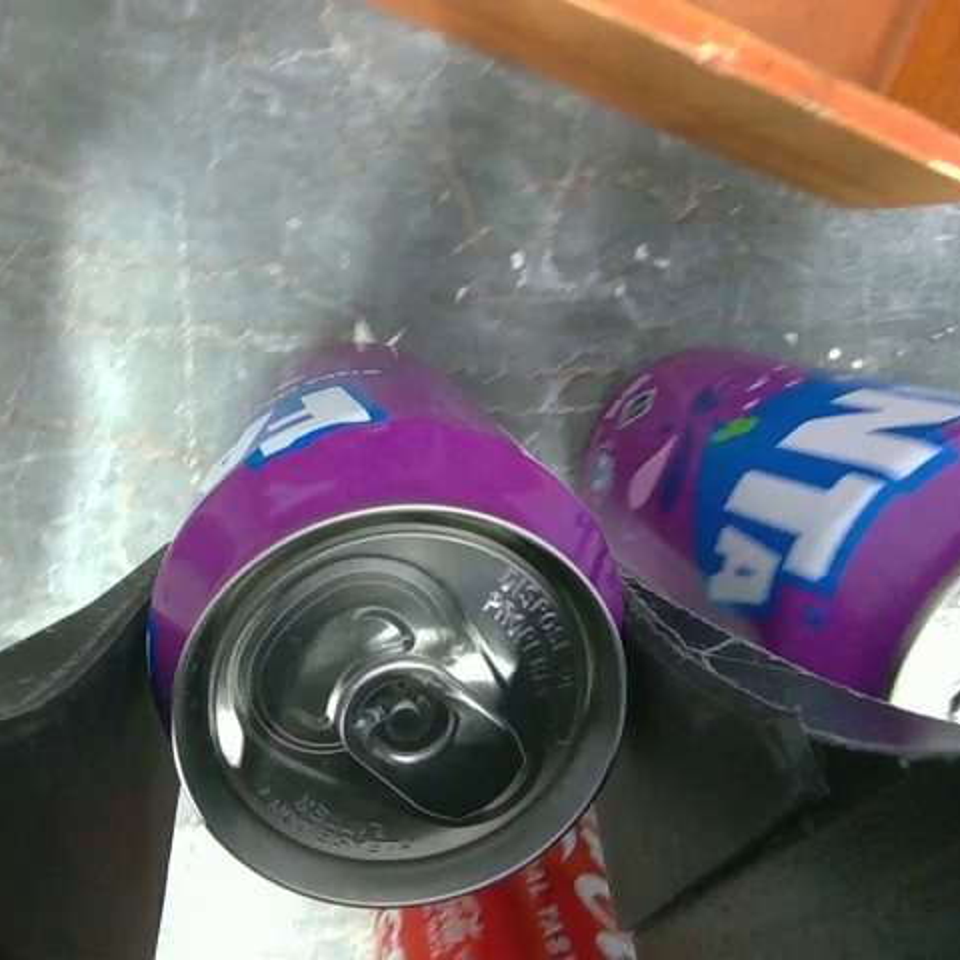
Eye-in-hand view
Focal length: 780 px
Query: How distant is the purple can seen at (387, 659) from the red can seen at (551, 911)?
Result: 9.4 cm or so.
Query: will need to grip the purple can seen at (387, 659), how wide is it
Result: 6.6 cm wide.
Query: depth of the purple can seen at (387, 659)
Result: Estimated at 9.6 cm.
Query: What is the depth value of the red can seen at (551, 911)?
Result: The depth is 15.6 cm.
